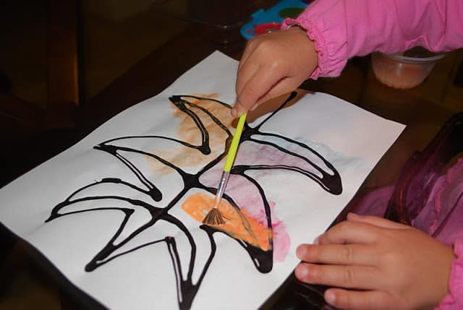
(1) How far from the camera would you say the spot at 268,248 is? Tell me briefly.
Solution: Around 47.4 cm.
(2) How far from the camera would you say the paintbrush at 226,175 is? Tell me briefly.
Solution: Around 51.3 cm.
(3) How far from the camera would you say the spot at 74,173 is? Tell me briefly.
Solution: Around 51.5 cm.
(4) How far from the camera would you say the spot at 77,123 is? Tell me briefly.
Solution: Around 56.3 cm.
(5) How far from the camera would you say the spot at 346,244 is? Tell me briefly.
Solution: Around 46.5 cm.
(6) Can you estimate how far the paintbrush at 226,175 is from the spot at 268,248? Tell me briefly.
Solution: That's roughly 7.0 cm.
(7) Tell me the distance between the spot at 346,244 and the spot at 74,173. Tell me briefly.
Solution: I get 20.9 cm.
